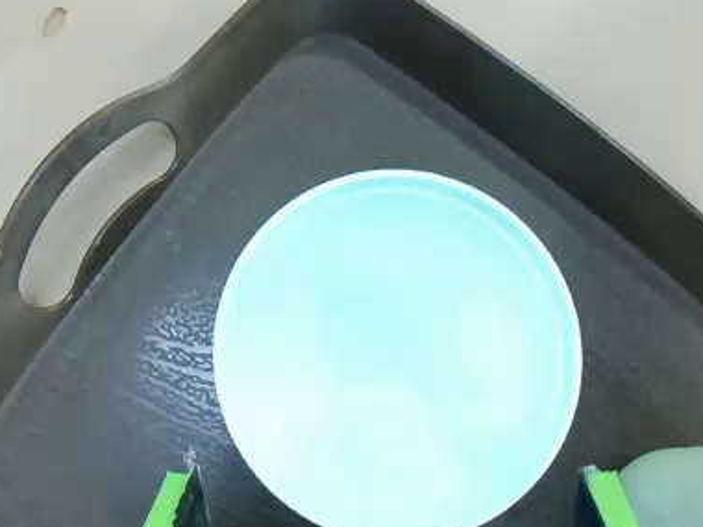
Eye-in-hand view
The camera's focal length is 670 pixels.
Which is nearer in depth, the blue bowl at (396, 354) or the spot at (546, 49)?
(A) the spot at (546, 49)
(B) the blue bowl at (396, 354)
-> (B)
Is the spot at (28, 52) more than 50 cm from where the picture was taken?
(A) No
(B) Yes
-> (A)
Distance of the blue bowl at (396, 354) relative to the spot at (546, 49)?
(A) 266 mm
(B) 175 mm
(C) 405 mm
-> (B)
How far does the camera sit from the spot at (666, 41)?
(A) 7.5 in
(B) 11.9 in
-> (B)
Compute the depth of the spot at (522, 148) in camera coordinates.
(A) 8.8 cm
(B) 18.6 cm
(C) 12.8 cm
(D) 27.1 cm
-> (D)
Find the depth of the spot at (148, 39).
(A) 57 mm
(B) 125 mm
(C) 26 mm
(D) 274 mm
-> (D)
